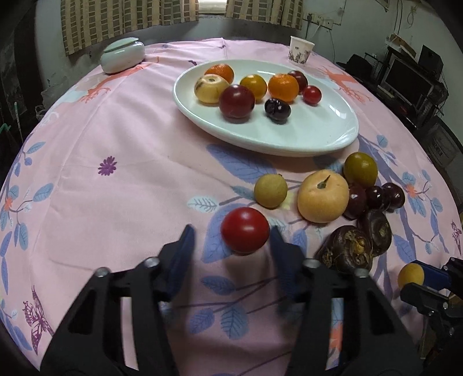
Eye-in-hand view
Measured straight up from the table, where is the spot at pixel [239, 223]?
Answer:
2.4 centimetres.
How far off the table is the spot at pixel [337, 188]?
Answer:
2.8 centimetres.
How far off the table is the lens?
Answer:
12.2 centimetres.
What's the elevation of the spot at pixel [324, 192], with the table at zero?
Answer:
2.7 centimetres.
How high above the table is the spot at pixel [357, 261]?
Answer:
2.3 centimetres.
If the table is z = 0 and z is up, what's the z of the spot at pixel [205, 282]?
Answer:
0.0 centimetres.
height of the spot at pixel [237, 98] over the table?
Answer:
3.3 centimetres.
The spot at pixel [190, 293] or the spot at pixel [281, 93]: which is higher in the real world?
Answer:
The spot at pixel [281, 93].
